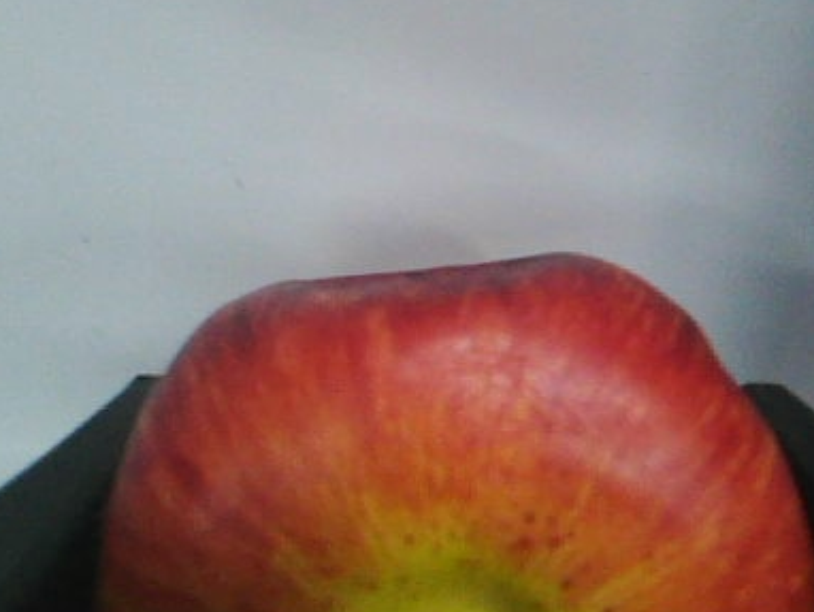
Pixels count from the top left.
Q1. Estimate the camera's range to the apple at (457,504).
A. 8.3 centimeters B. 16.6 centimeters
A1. A

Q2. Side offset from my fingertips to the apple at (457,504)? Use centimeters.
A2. Left: 0.1 centimeters

